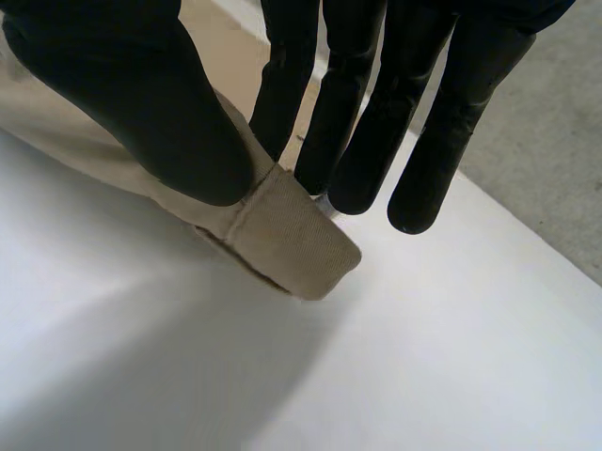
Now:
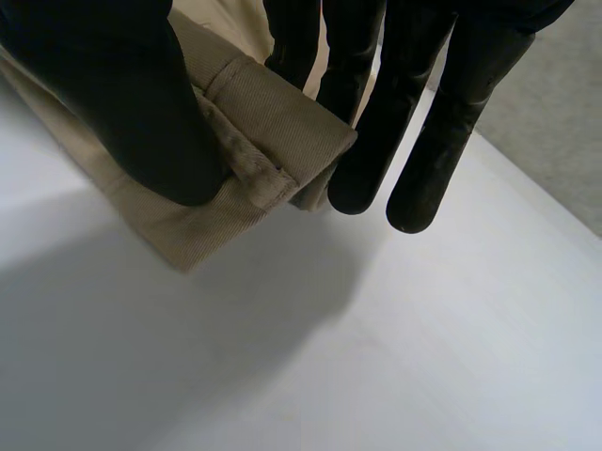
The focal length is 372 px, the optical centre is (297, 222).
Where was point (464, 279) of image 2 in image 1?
[420, 369]
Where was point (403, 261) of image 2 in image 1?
[357, 359]
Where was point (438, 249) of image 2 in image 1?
[397, 338]
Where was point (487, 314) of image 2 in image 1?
[442, 404]
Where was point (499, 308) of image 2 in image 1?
[456, 395]
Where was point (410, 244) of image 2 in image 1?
[367, 339]
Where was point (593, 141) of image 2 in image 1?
[580, 187]
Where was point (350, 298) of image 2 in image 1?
[299, 408]
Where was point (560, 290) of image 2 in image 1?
[532, 360]
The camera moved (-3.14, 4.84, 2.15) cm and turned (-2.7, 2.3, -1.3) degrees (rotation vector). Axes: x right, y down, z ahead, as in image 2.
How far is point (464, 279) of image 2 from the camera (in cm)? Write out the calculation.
Match in image 1: (420, 369)
Lens distortion: small
Corrected for the turn = (420, 369) rotated by (2.7, -2.3, 1.3) degrees = (399, 350)
Disparity in y = 350 - 279 = 71 px
Pixels from centre = 350 - 222 = 128 px
Depth = (focal length * move down - pixels from centre * move ahead) / disparity = (372 * 4.84 - 128 * 2.15) / 71 = (1800.48 - 275.2) / 71 = 1525.28 / 71 = 21.5 cm
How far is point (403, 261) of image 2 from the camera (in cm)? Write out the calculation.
Match in image 1: (357, 359)
Lens distortion: small
Corrected for the turn = (357, 359) rotated by (2.7, -2.3, 1.3) degrees = (338, 340)
Disparity in y = 340 - 261 = 79 px
Pixels from centre = 340 - 222 = 118 px
Depth = (focal length * move down - pixels from centre * move ahead) / disparity = (372 * 4.84 - 118 * 2.15) / 79 = (1800.48 - 253.7) / 79 = 1546.78 / 79 = 19.6 cm
